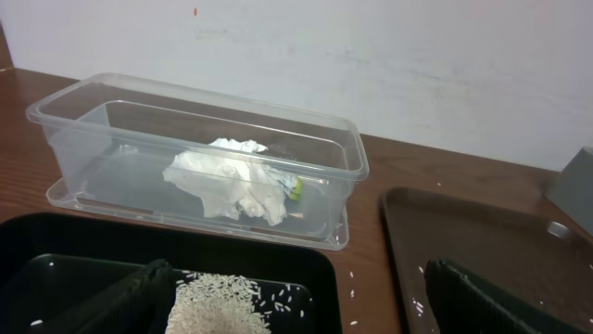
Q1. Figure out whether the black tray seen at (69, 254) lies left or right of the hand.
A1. Left

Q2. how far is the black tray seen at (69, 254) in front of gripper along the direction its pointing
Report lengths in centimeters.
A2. 13.3 centimeters

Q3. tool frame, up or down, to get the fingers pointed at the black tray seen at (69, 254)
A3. Down

